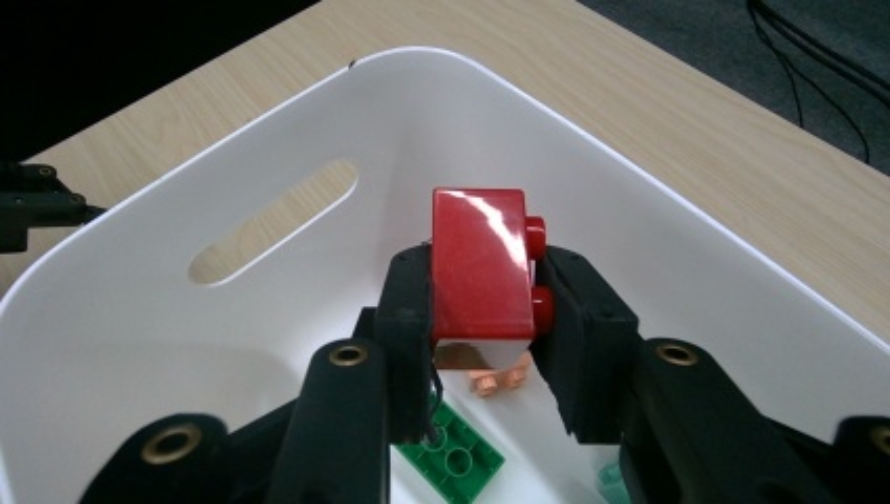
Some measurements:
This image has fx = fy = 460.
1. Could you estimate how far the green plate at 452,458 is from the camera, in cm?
Around 21.6cm.
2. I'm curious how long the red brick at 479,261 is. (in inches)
Around 1.6in.
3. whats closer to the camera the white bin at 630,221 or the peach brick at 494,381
The white bin.
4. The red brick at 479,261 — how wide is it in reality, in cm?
Around 2.1cm.
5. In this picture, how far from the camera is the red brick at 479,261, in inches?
Around 3.7in.
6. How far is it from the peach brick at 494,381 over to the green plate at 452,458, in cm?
Around 4.6cm.
